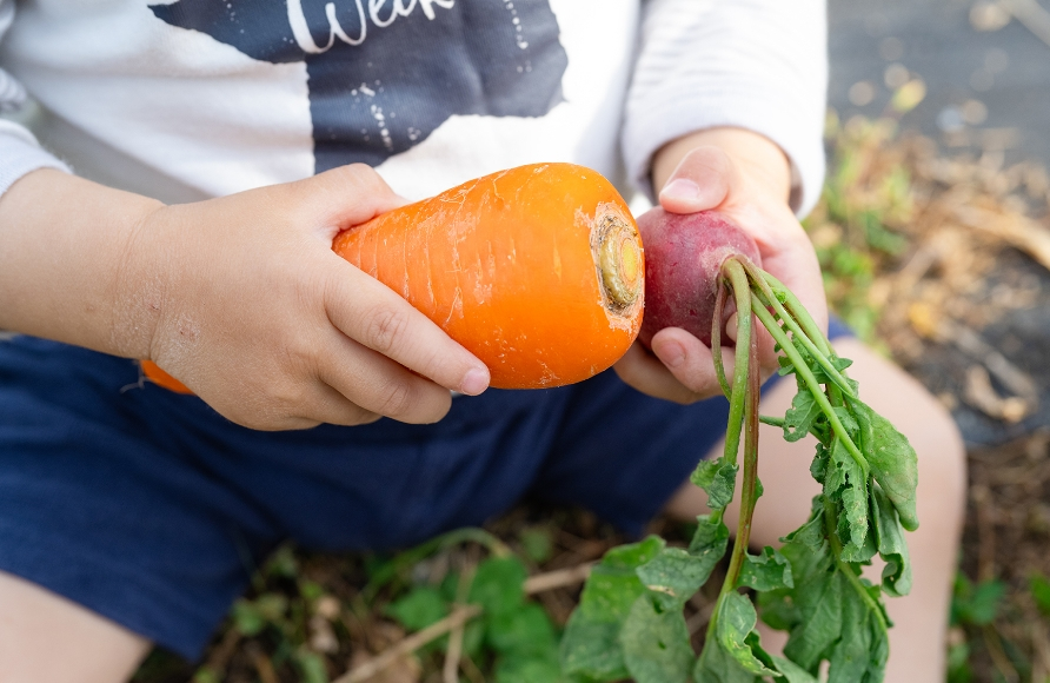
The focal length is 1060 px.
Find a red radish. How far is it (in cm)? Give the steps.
Location: (686, 267)
Edge pixels: (646, 346), (705, 211)
Span in the image = √((705 − 646)² + (346 − 211)²) = 147 px
True span ≈ 4.5 cm
Distance = focal length × true span ÷ span in the image = 1060 × 4.5 ÷ 147 = 32.4 cm
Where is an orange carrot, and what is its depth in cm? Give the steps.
Location: (513, 270)
Edge pixels: (143, 365), (640, 284)
Span in the image = √((640 − 143)² + (365 − 284)²) = 504 px
True span ≈ 14.5 cm
Distance = focal length × true span ÷ span in the image = 1060 × 14.5 ÷ 504 = 30.5 cm
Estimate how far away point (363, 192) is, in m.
0.322
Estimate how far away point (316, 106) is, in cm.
35.4
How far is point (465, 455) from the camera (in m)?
0.410
